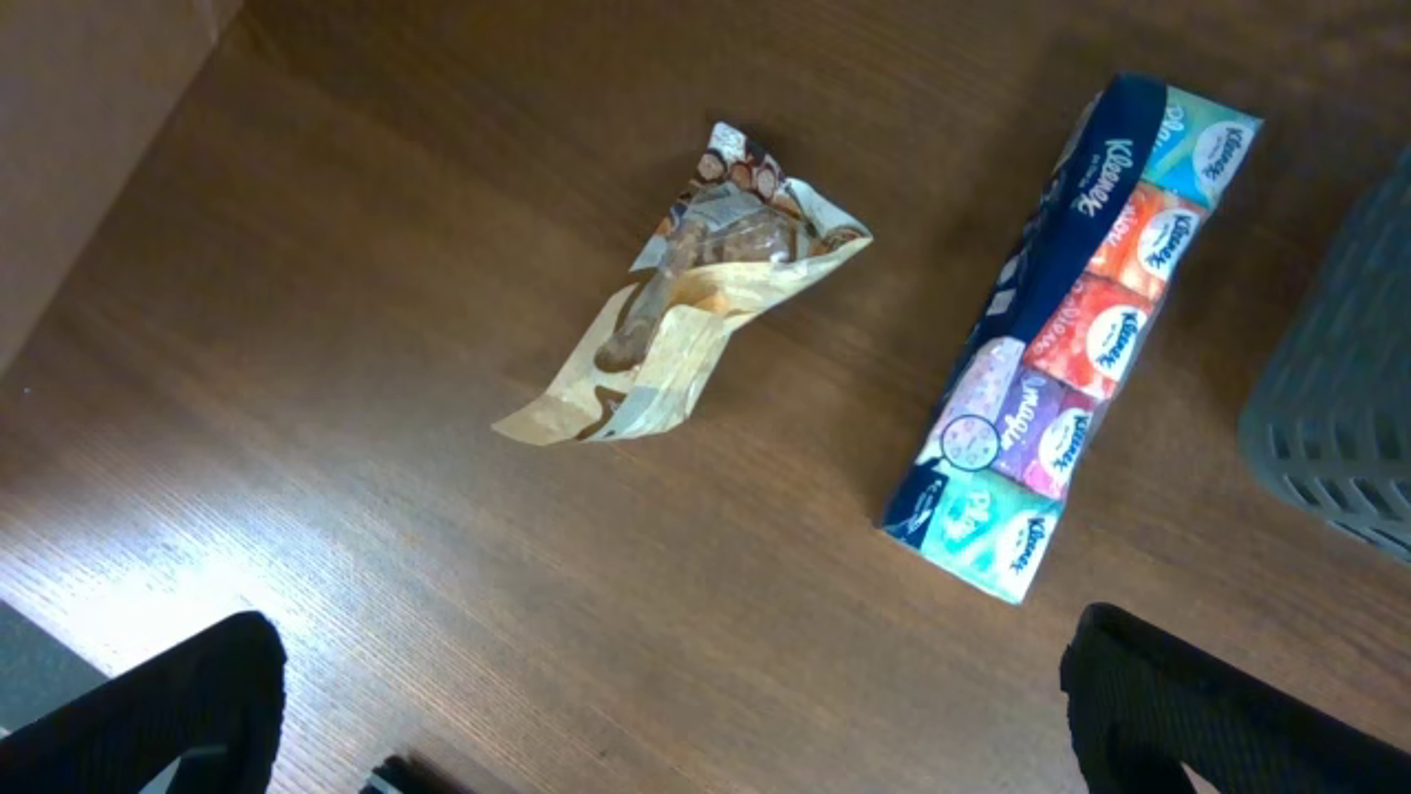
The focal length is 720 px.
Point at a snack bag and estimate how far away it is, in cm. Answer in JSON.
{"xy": [752, 239], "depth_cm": 36.1}
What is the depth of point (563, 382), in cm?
42.5
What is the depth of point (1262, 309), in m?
0.393
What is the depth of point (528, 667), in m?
0.412
